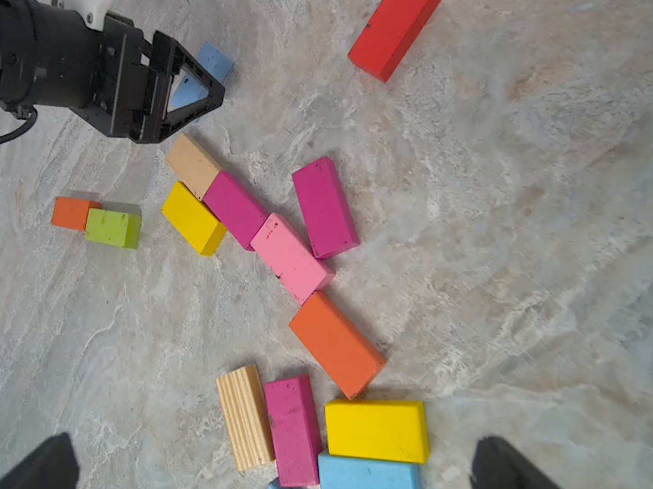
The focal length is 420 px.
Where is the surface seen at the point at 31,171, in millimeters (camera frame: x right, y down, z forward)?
(-357, -83, 469)

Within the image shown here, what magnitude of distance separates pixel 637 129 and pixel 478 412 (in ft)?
0.547

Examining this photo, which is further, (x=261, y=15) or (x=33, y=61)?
(x=261, y=15)

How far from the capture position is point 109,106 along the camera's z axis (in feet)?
0.836

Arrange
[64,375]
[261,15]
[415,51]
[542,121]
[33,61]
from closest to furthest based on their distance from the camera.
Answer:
1. [33,61]
2. [542,121]
3. [415,51]
4. [261,15]
5. [64,375]

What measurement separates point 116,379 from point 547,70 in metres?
0.400

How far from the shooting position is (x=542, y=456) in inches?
9.48

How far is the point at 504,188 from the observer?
26.2 centimetres

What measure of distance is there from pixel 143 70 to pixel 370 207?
6.77 inches

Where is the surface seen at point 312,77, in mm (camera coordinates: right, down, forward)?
(-13, -122, 324)

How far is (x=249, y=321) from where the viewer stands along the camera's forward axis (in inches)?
12.68

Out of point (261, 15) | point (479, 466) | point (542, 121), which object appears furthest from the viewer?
point (261, 15)

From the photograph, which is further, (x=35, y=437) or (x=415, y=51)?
(x=35, y=437)

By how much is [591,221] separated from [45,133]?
0.539 m

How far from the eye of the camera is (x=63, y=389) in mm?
401

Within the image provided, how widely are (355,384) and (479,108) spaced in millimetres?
178

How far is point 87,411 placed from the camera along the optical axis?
383 millimetres

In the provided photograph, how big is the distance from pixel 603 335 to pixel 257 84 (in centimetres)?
28.4

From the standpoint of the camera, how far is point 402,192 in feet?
0.929

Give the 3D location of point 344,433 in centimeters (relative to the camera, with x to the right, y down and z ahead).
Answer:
(0.9, 10.8, 26.6)

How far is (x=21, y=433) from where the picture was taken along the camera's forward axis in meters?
0.421

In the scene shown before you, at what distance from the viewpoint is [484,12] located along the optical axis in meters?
0.273

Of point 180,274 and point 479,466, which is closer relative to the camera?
point 479,466
